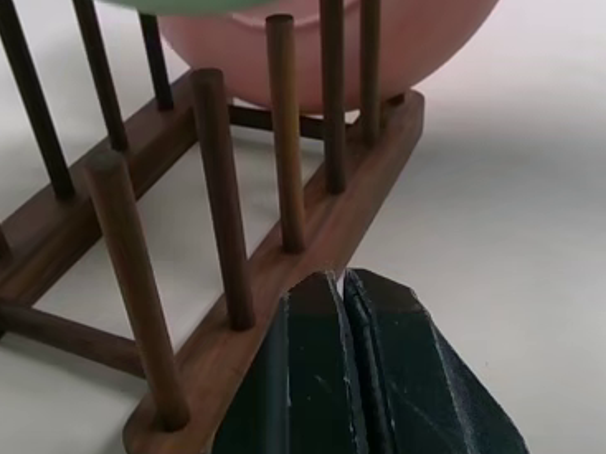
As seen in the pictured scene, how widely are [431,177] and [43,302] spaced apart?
0.531 feet

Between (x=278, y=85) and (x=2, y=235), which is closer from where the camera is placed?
(x=278, y=85)

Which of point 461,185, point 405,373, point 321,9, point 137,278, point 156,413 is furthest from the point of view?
point 461,185

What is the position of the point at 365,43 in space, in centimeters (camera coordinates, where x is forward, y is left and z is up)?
(24.6, -2.3, 6.8)

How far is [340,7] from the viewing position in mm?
208

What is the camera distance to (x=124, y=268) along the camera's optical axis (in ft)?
0.444

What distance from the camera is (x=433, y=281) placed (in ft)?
0.749

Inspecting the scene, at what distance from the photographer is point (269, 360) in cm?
7.3

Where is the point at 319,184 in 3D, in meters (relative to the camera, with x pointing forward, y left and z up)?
(0.250, -0.006, 0.016)

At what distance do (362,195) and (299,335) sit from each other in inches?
6.89

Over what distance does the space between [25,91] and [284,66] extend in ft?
0.337

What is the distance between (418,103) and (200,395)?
17.8cm

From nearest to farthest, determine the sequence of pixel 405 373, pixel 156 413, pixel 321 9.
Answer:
pixel 405 373, pixel 156 413, pixel 321 9

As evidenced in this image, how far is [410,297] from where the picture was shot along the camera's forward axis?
0.279 ft

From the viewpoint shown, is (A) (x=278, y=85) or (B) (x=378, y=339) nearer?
(B) (x=378, y=339)

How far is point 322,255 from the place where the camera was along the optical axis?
220 mm

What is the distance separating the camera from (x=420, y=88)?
1.128 feet

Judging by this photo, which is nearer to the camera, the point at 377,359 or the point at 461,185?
the point at 377,359

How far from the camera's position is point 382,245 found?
0.246 meters

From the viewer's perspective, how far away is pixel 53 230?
0.240m

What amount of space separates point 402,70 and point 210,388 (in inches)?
6.32

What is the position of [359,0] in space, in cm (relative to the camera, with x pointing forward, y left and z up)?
(25.1, -2.1, 8.6)

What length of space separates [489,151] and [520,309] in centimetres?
10.1
